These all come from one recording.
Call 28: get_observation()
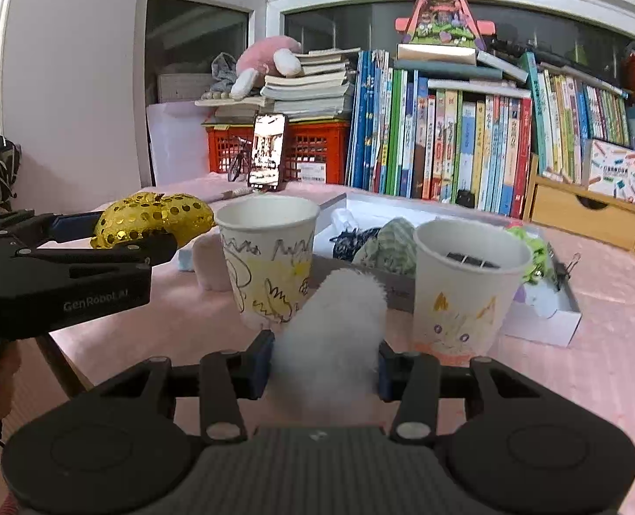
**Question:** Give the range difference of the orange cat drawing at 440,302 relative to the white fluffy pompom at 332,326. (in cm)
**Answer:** Approx. 5.3 centimeters.

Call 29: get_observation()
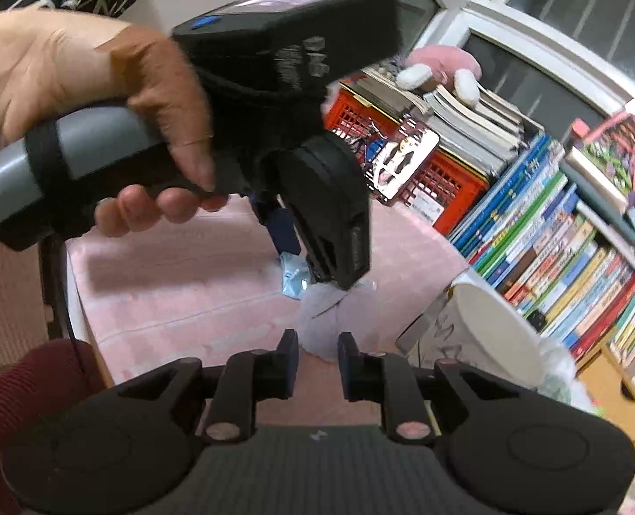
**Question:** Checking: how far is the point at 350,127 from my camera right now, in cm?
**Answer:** Approx. 66.3 centimeters.

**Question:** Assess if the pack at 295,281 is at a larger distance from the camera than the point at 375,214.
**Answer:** No.

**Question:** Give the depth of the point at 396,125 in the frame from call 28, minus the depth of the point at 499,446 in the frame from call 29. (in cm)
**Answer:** 54.4 centimeters.

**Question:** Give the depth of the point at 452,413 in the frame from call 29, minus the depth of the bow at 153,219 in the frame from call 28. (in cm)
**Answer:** -11.9 centimeters.

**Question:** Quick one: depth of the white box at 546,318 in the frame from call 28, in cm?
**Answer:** Approx. 20.5 centimeters.

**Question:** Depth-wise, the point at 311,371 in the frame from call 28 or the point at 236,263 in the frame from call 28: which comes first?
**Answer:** The point at 311,371 in the frame from call 28.

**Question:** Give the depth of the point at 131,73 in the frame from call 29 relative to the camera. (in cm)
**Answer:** Approx. 8.2 centimeters.

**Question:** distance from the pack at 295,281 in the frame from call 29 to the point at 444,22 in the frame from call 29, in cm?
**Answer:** Approx. 87.8 centimeters.

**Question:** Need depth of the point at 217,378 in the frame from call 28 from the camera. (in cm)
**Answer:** Approx. 7.7 centimeters.

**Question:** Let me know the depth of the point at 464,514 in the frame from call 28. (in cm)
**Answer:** Approx. 3.3 centimeters.

